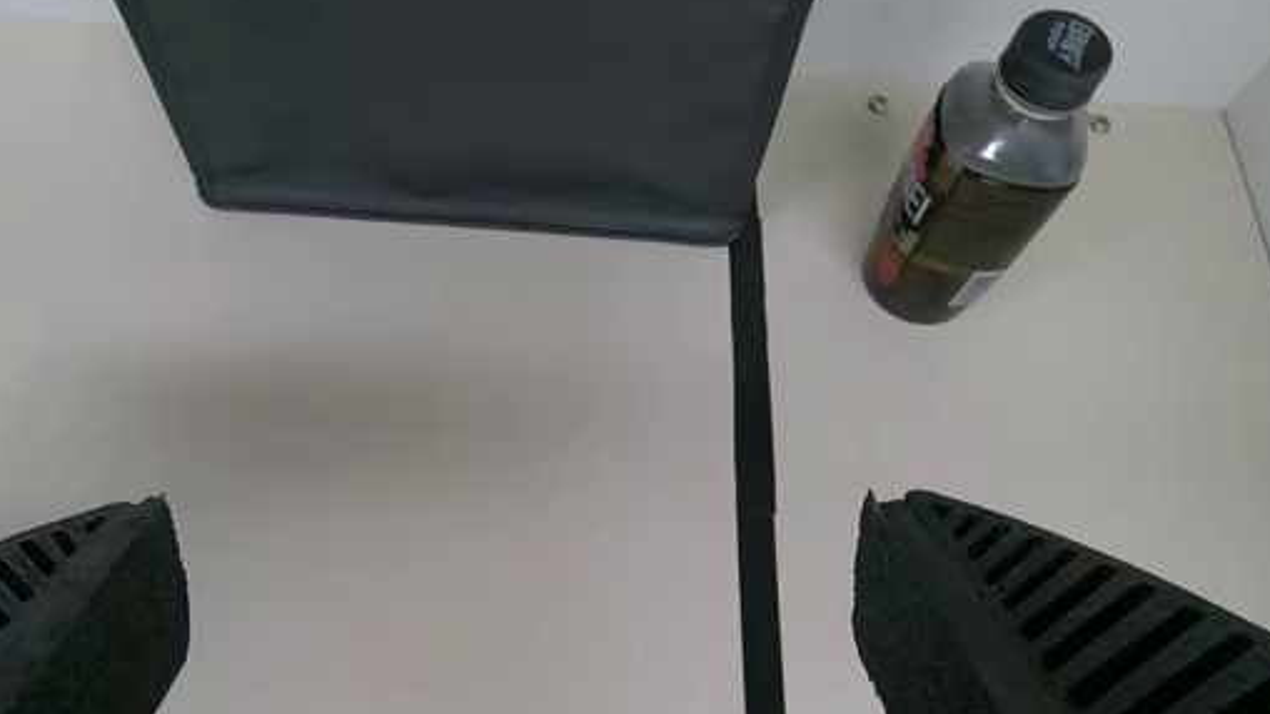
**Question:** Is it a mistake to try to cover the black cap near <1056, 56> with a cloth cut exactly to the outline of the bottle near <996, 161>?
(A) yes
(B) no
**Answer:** (B) no

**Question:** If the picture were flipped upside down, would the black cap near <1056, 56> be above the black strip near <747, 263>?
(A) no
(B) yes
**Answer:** (A) no

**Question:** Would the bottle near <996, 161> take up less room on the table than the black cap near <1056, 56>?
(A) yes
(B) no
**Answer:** (B) no

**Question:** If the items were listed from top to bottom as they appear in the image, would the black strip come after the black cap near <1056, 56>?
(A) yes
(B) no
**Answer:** (A) yes

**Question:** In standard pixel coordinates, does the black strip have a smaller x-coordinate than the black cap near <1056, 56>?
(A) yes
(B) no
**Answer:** (A) yes

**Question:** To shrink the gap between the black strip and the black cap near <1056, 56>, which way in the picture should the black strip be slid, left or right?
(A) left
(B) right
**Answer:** (B) right

